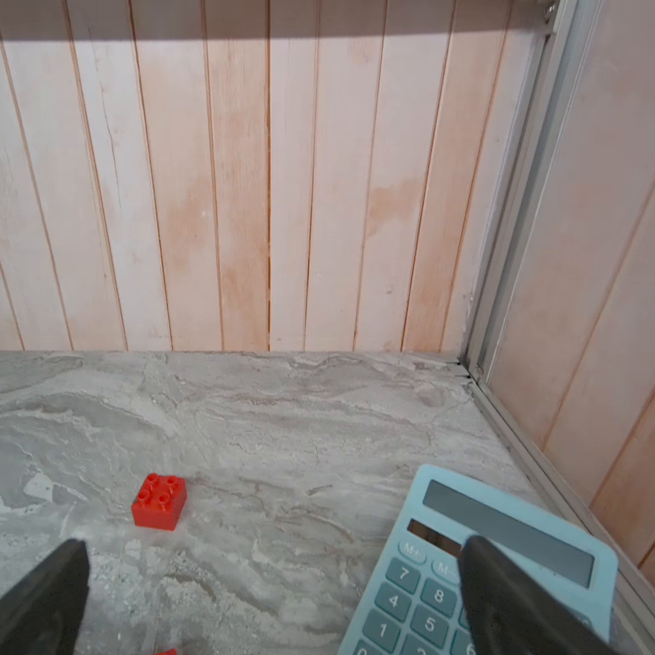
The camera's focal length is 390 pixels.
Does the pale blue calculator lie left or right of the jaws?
right

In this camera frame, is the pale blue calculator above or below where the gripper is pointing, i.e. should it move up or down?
down

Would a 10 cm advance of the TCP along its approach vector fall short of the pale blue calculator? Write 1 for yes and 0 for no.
0

